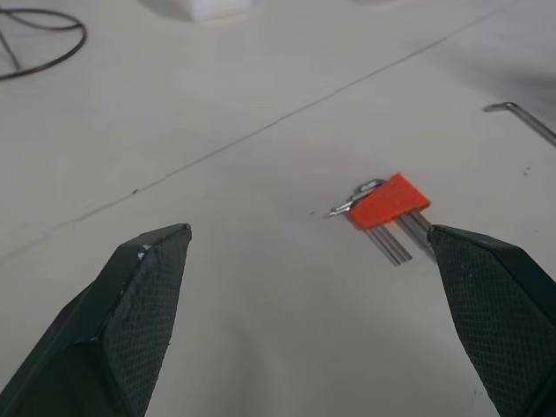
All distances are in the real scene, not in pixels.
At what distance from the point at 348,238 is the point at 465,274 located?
0.414ft

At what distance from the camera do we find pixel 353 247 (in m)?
0.205

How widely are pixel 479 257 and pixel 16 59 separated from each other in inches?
16.99

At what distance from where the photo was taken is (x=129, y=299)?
63 millimetres

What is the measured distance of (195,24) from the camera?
0.399 meters

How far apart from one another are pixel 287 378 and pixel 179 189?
0.139m

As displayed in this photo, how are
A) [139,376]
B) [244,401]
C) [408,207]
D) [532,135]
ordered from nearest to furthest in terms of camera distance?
[139,376], [244,401], [408,207], [532,135]

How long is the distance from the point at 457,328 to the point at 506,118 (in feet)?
0.908

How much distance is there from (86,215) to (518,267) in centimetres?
22.1

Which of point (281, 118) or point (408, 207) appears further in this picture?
point (281, 118)

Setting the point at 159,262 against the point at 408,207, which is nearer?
the point at 159,262

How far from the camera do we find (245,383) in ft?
0.451

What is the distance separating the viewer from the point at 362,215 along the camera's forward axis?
217 mm

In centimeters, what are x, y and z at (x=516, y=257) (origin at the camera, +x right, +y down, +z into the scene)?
(5.0, 1.0, 7.2)

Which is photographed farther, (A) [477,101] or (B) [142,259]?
(A) [477,101]

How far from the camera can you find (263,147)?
259mm

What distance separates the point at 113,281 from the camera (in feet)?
0.213

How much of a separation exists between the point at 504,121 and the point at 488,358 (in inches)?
11.07

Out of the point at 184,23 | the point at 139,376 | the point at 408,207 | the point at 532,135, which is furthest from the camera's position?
the point at 184,23

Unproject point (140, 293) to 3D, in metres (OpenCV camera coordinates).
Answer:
(-0.027, 0.017, 0.068)

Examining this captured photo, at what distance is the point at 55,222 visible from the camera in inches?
8.29

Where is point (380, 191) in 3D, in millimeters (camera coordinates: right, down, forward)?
(67, -11, 228)

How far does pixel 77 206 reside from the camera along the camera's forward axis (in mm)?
219
